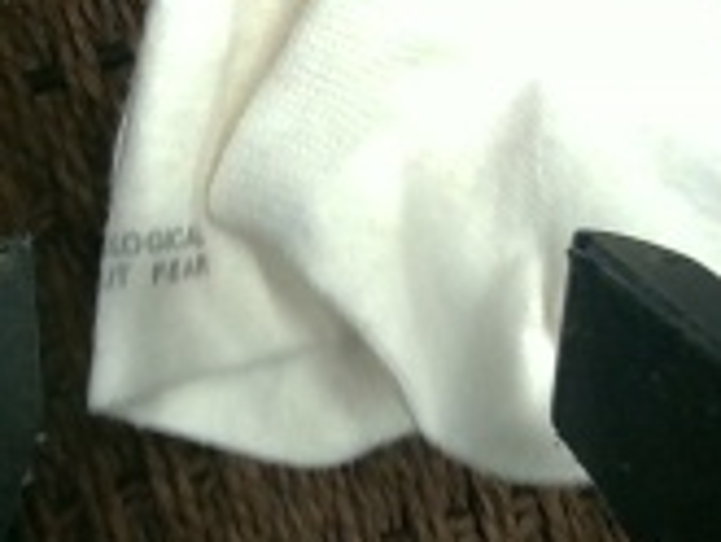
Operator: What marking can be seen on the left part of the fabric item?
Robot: It has two lines of small dark printed letters.
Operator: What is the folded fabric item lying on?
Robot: The fabric item is lying on a brown woven surface.
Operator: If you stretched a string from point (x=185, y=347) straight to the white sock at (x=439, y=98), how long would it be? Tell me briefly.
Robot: Best guess: 4.9 cm.
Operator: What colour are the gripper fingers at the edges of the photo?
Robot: The gripper fingers are black.
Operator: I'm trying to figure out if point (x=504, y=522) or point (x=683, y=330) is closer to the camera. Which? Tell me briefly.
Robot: Point (x=683, y=330), it seems.
